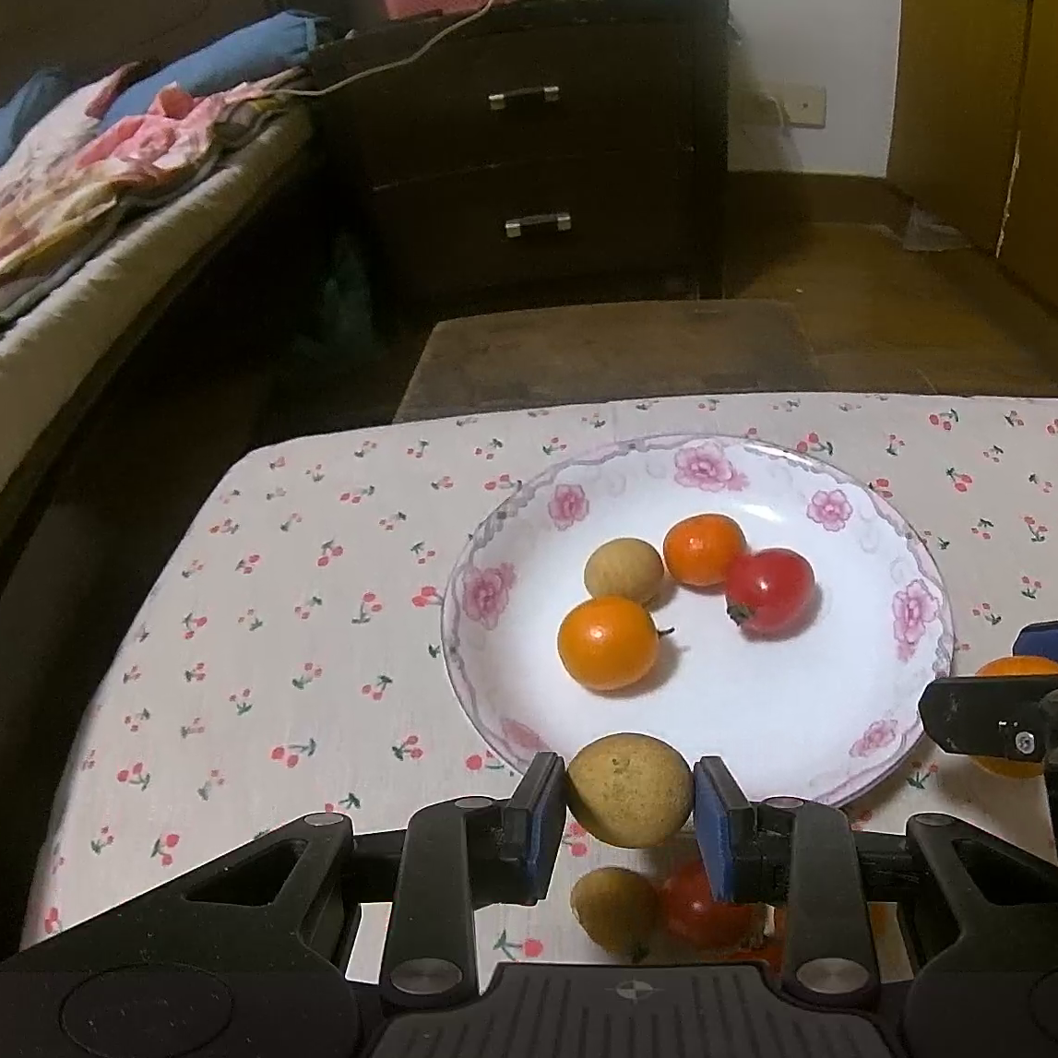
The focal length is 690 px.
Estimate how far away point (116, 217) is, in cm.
34.4
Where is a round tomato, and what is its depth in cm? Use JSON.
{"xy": [771, 584], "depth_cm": 25.6}
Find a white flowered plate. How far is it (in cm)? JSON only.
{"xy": [812, 713], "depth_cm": 24.8}
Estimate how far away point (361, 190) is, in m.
0.80
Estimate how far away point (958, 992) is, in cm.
5.4
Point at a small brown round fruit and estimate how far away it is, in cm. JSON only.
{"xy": [627, 779], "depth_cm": 14.6}
